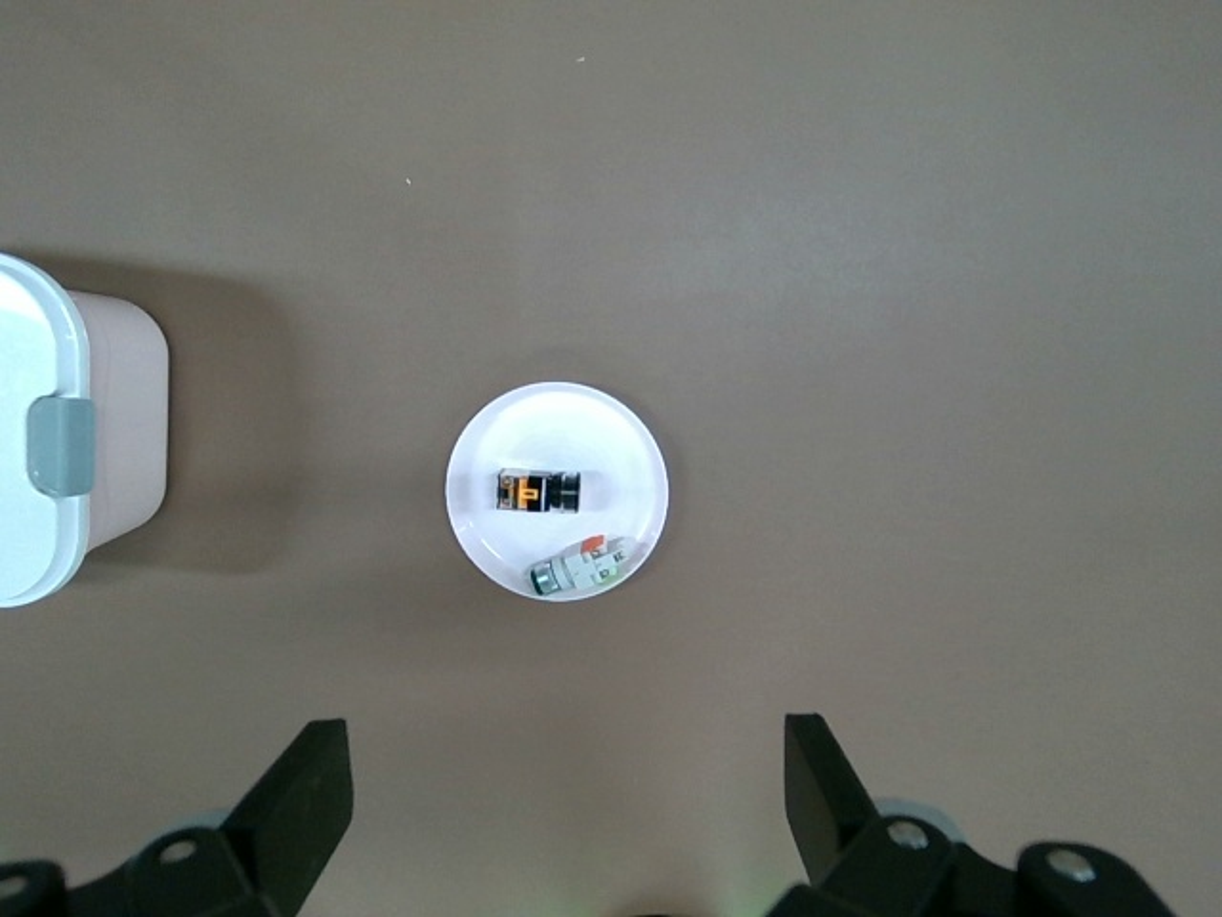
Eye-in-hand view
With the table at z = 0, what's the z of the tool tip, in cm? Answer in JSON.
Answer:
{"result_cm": 46.4}
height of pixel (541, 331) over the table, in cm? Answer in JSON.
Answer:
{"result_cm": 0.0}
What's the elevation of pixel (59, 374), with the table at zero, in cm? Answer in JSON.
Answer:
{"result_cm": 15.5}
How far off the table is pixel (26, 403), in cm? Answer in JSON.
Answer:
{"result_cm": 15.8}
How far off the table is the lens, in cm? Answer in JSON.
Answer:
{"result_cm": 61.6}
